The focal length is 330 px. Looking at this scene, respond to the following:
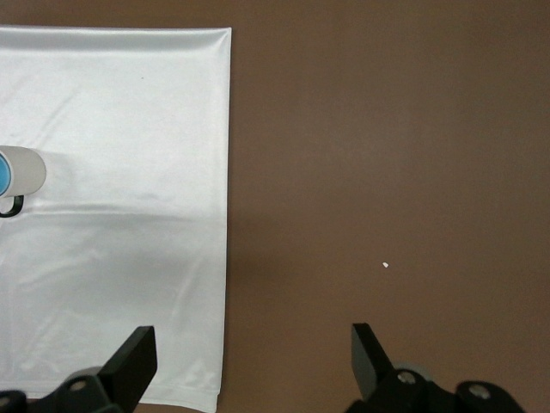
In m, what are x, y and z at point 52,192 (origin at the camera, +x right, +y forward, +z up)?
(-0.420, 0.617, 0.029)

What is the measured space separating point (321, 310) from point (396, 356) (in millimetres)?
168

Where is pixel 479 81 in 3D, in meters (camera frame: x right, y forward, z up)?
(0.352, 0.571, 0.219)

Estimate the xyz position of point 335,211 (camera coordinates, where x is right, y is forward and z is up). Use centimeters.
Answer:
(10.6, 60.3, -0.6)

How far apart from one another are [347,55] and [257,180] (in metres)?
0.27

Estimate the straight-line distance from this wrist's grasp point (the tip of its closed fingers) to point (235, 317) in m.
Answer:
0.49

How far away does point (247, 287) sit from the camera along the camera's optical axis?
0.62 m

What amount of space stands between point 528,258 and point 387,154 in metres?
0.32

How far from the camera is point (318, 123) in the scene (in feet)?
1.93

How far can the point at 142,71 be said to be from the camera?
0.59 meters

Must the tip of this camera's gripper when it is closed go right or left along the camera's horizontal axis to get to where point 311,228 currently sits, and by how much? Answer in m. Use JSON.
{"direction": "right", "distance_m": 0.074}

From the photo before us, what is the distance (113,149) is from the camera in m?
0.61

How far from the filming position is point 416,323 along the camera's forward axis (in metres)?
0.62

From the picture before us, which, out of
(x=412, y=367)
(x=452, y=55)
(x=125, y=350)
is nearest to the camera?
(x=125, y=350)

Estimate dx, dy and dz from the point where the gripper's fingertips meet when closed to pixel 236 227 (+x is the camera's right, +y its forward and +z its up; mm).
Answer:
(-63, 449, 24)

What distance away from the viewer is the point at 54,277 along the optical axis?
0.63m

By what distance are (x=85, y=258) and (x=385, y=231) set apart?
0.56 meters

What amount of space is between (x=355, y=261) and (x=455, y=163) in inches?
9.77

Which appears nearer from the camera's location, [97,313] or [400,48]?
[400,48]

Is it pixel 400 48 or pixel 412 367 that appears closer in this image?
pixel 400 48

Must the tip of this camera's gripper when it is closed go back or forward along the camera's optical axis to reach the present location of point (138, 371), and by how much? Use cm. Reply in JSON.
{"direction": "back", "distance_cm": 3.3}

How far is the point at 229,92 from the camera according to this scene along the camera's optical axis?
58.9 cm

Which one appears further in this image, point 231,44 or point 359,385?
point 231,44

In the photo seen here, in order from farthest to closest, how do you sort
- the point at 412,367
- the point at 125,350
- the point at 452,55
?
the point at 412,367 > the point at 452,55 > the point at 125,350

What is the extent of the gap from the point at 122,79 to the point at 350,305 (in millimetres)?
585

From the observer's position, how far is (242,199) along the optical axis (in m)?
0.61

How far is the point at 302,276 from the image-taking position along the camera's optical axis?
24.29 inches
